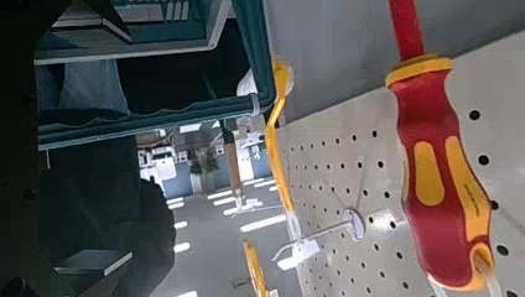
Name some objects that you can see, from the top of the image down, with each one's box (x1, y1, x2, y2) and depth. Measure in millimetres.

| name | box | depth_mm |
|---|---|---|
| red and yellow screwdriver | [386, 0, 494, 291] | 105 |
| teal plastic crate | [38, 0, 276, 151] | 189 |
| white pegboard | [279, 32, 525, 297] | 289 |
| metal pegboard hook | [272, 208, 365, 261] | 299 |

